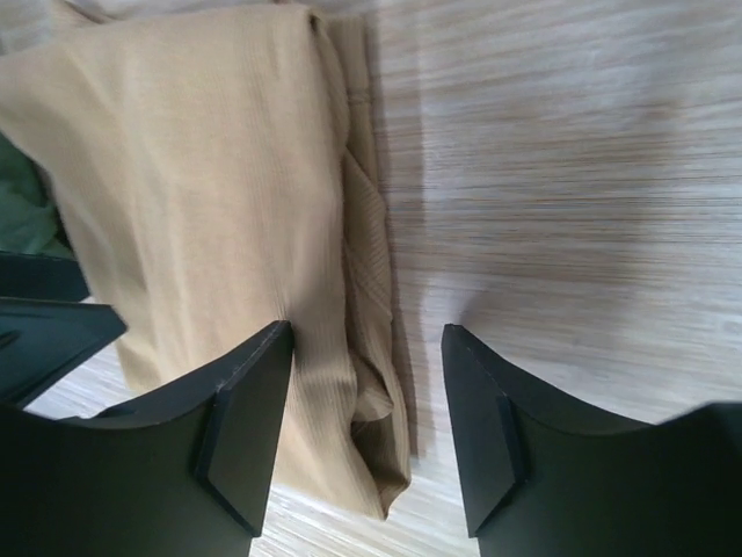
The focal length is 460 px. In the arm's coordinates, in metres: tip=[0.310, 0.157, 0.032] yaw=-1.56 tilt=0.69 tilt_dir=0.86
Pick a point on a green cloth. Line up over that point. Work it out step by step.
Green cloth: pixel (29, 225)
Spot straight below the gripper: (385, 315)
Gap right in the picture ≈ -0.217 m
Gap up in the picture ≈ -0.001 m
Picture right, in the arm's axes = (cos(yaw), sin(yaw)) = (cos(-1.56), sin(-1.56)) = (0.011, -1.000)
Picture up, in the arm's axes = (-sin(yaw), cos(yaw)) = (1.000, 0.011)
Move = gap right * picture right + gap up * picture up = -0.217 * (0.011, -1.000) + (-0.001) * (1.000, 0.011) = (-0.003, 0.217) m
New position = tip + move = (0.310, 0.157) + (-0.003, 0.217) = (0.307, 0.374) m
Length of the move = sqrt((-0.003)^2 + 0.217^2) = 0.217 m
Already lined up (within 0.02 m)? 0.217 >= 0.02, so no
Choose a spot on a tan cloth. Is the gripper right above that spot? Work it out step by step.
Tan cloth: pixel (202, 139)
Spot straight below the gripper: (385, 315)
Gap right in the picture ≈ -0.059 m
Gap up in the picture ≈ 0.058 m
Picture right, in the arm's axes = (cos(yaw), sin(yaw)) = (cos(-1.56), sin(-1.56)) = (0.011, -1.000)
Picture up, in the arm's axes = (-sin(yaw), cos(yaw)) = (1.000, 0.011)
Move = gap right * picture right + gap up * picture up = -0.059 * (0.011, -1.000) + 0.058 * (1.000, 0.011) = (0.057, 0.060) m
New position = tip + move = (0.310, 0.157) + (0.057, 0.060) = (0.367, 0.217) m
Length of the move = sqrt(0.057^2 + 0.060^2) = 0.083 m
Lined up (within 0.02 m)? 0.083 >= 0.02, so no
